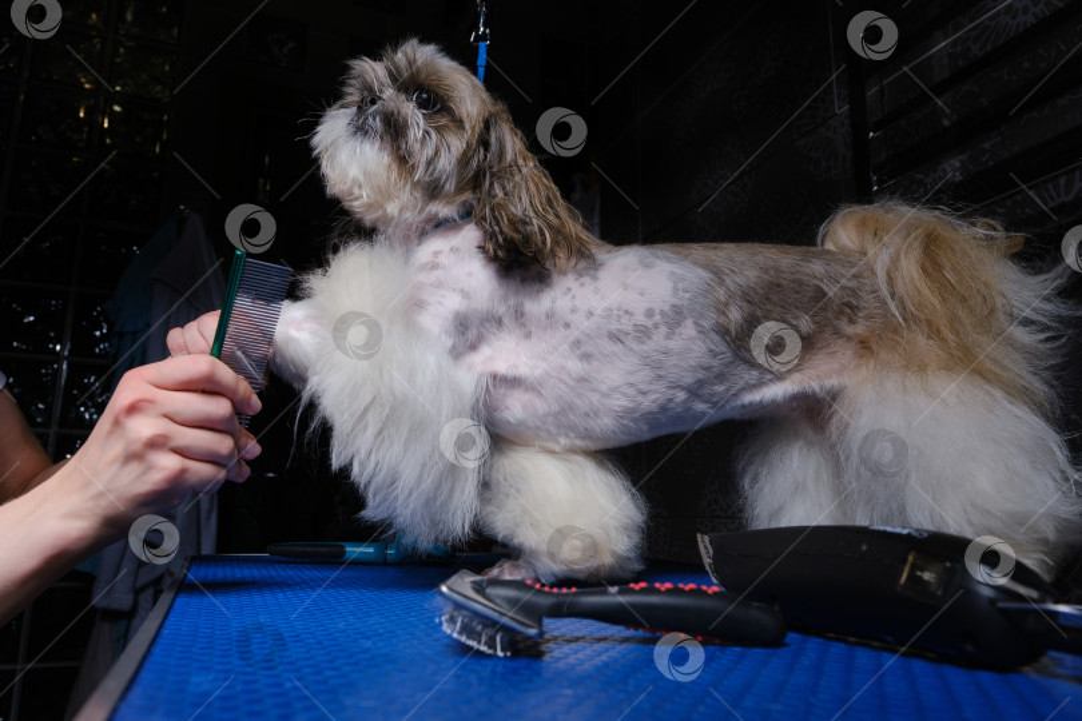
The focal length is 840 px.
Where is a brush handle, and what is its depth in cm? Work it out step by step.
Position in the image: (647, 608)
Opposite edges: (478, 589), (783, 624)
Size in the image = sqrt((783 - 478)^2 + (624 - 589)^2) = 307 px
Real size ≈ 17.3 cm
Depth = focal length * real size / size in the image = 840 * 17.3 / 307 = 47.3 cm
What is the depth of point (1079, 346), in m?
0.71
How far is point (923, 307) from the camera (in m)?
0.66
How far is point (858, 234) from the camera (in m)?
0.73
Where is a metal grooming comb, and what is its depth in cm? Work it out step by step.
Position in the image: (250, 318)
Opposite edges: (241, 423), (258, 261)
Size in the image = sqrt((258 - 241)^2 + (423 - 261)^2) = 163 px
Real size ≈ 11.1 cm
Depth = focal length * real size / size in the image = 840 * 11.1 / 163 = 57.2 cm
